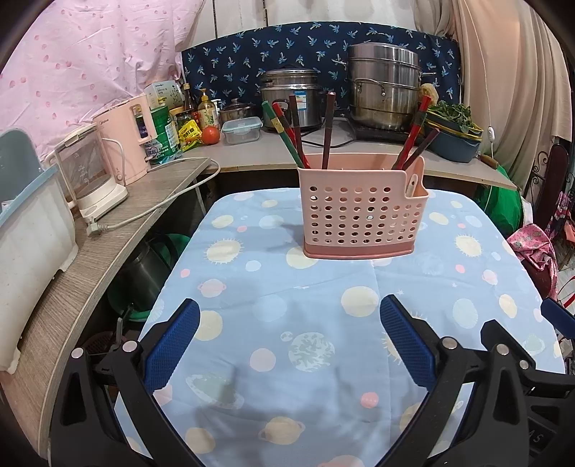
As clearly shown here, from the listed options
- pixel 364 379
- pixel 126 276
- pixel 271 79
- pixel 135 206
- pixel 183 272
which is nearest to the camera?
pixel 364 379

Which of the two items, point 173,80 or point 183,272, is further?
point 173,80

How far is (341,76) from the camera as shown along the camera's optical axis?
0.85 meters

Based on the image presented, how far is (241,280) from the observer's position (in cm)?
32.0

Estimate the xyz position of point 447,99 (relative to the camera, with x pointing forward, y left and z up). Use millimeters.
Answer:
(701, -764, 637)

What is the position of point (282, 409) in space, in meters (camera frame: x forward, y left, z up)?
(0.174, 0.006, -0.182)

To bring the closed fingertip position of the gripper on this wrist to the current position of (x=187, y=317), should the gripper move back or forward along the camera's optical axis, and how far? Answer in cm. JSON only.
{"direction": "back", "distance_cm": 3.7}

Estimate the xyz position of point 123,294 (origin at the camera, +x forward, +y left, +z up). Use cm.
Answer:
(46.3, 45.0, -16.9)

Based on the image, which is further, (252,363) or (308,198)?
(308,198)

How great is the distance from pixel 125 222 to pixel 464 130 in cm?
91.4

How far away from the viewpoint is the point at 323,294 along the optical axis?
11.30 inches

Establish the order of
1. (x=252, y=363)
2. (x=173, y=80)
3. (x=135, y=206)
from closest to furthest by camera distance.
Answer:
(x=252, y=363) → (x=135, y=206) → (x=173, y=80)

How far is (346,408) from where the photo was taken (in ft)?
0.55

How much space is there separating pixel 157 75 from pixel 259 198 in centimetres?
91.9

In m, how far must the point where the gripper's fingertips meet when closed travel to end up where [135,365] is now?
0.10

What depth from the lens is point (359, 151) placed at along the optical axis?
0.61 metres

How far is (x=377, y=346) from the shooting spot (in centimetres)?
21.8

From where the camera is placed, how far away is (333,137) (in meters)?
0.73

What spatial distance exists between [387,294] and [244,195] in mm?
392

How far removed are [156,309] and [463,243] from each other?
1.782ft

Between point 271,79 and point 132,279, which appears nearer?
point 132,279

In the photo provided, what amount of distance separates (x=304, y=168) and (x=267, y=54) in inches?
37.45

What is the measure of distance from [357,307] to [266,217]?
257 mm

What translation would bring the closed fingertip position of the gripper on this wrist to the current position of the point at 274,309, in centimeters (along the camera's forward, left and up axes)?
(14.5, 1.7, -6.5)

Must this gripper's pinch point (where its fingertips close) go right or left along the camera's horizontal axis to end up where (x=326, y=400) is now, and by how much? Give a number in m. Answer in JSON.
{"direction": "right", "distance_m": 0.039}

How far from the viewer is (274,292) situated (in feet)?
0.98

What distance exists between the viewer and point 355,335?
0.767 ft
